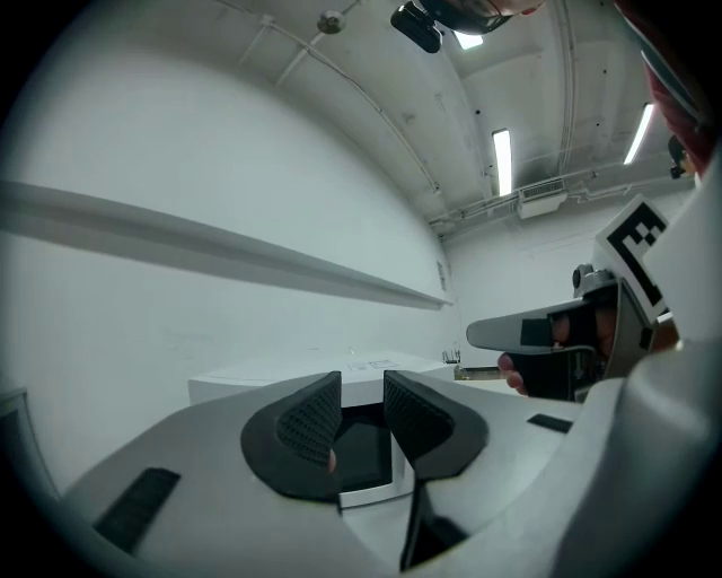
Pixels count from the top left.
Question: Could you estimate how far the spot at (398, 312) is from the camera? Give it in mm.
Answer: 1788 mm.

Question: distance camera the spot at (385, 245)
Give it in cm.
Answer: 156.4 cm.

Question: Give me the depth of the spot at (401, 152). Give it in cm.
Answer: 181.4 cm.

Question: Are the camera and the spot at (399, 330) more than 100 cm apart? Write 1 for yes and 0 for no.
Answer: 1

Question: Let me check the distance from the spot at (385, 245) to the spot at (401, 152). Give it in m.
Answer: 1.369 m.

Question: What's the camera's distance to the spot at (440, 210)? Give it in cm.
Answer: 293.0 cm.

